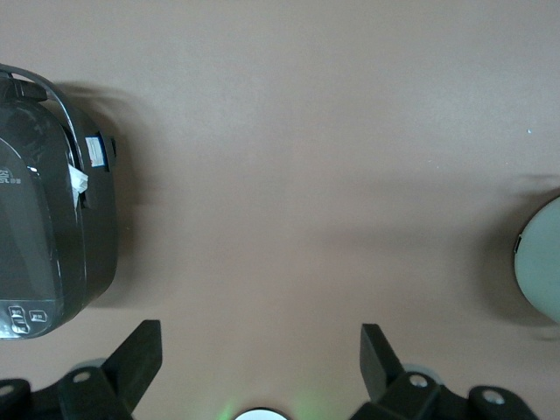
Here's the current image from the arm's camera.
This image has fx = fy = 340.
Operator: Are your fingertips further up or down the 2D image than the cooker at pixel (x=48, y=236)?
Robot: down
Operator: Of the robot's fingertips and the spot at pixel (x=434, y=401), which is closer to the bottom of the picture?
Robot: the spot at pixel (x=434, y=401)
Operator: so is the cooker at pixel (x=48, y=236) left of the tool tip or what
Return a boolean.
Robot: true
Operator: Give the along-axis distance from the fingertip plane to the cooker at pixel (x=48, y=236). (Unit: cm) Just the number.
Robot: 27
